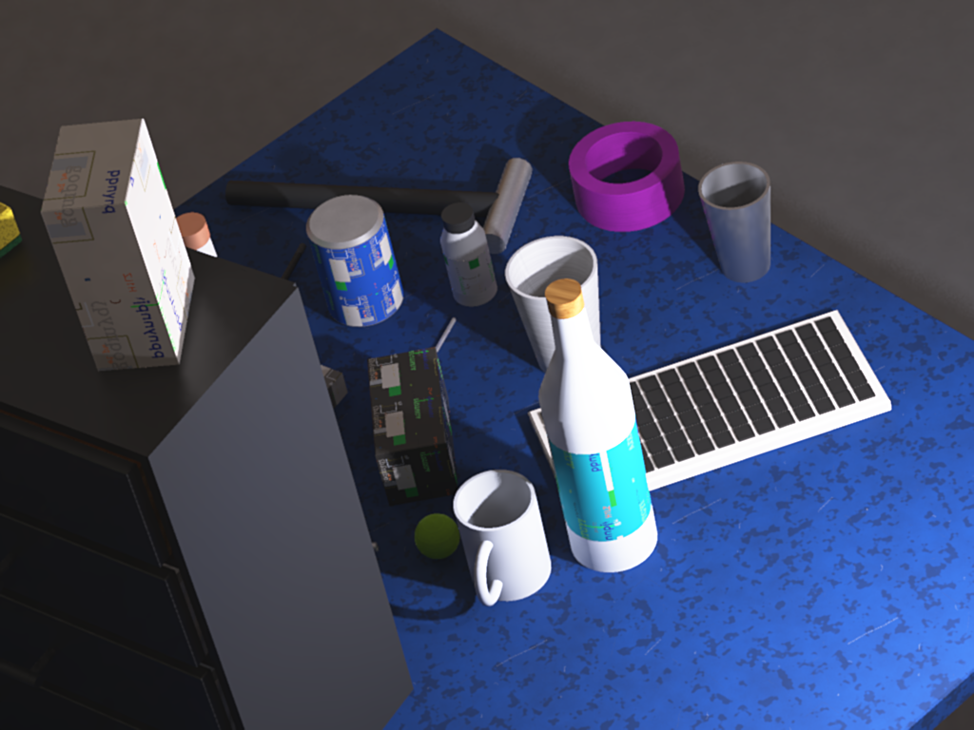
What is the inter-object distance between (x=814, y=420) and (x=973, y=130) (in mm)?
1498

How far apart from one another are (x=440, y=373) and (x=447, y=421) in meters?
0.052

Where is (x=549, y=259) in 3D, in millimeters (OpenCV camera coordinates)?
(57, -96, 2763)

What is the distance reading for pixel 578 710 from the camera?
2501 mm

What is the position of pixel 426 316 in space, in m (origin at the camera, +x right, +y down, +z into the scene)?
(-0.058, -0.046, 2.871)

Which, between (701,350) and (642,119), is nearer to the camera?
(701,350)

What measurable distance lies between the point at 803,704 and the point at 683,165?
5.731ft

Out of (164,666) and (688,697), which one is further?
(688,697)

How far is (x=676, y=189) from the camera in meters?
2.910

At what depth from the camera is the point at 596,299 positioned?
2.734 meters

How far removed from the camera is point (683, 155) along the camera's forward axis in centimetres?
413.9

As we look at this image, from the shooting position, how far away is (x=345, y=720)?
246.4cm

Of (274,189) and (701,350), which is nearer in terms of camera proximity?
(701,350)

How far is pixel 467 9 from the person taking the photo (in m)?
4.451

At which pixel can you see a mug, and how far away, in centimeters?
(502, 536), 254.2 centimeters

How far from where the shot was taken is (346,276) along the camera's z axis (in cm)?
282.4

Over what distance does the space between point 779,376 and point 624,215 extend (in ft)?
0.894

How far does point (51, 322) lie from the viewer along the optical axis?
223.9cm
